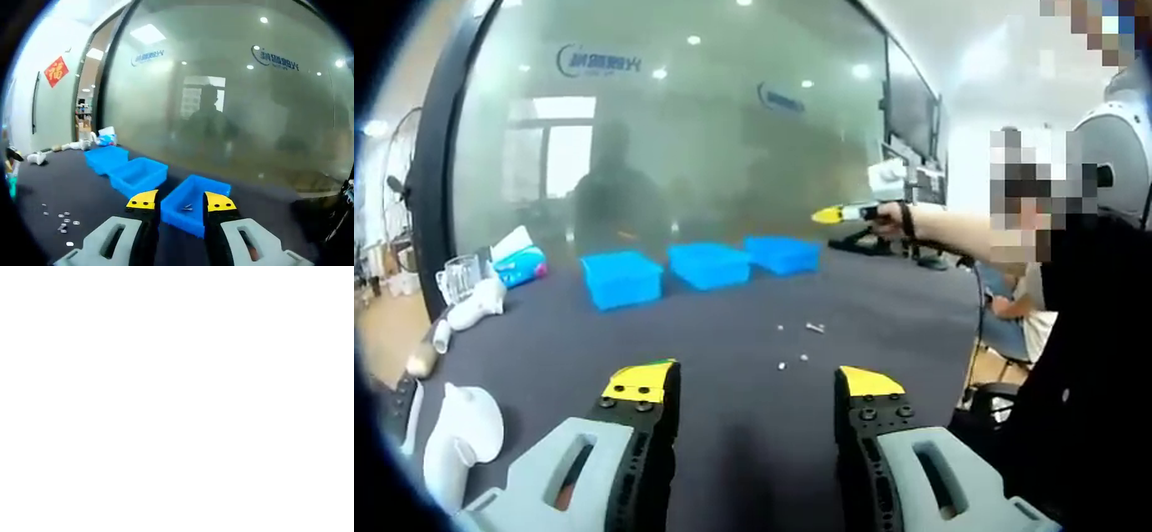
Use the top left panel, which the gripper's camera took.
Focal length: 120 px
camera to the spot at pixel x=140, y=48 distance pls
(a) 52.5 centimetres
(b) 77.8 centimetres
(a) 52.5 centimetres
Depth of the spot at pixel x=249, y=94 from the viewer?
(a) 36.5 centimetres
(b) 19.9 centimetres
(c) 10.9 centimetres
(a) 36.5 centimetres
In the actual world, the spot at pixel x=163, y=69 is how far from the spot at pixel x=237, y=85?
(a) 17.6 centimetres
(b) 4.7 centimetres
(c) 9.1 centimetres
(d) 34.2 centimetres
(d) 34.2 centimetres
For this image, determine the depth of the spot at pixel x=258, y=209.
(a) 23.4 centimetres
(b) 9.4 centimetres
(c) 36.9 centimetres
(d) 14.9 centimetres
(a) 23.4 centimetres
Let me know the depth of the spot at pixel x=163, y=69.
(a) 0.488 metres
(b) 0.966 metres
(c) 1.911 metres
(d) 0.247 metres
(a) 0.488 metres
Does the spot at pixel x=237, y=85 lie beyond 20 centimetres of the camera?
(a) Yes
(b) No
(a) Yes
